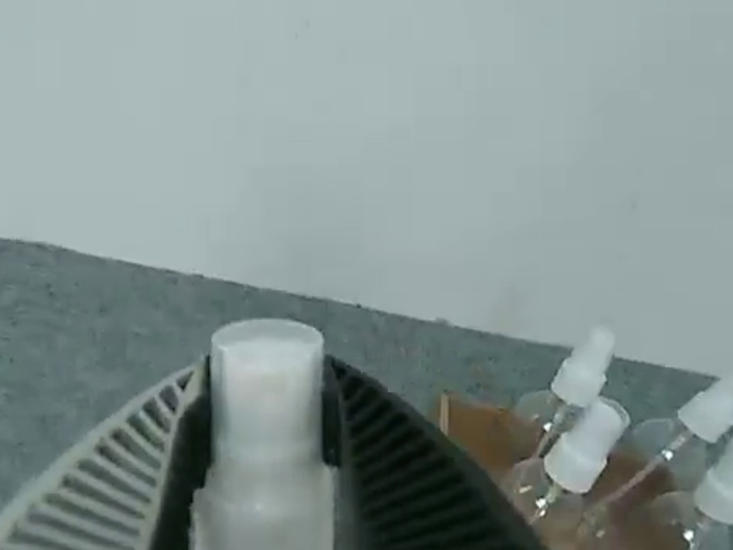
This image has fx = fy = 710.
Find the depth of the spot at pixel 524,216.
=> 58.0 cm
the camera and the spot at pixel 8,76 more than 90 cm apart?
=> No
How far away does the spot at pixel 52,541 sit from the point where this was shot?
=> 8.0 cm
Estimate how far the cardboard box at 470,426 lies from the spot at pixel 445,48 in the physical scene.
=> 25.2 cm
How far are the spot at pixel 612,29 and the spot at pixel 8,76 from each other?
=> 40.1 cm
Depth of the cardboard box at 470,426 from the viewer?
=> 48.0 cm
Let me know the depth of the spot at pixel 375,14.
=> 46.1 cm
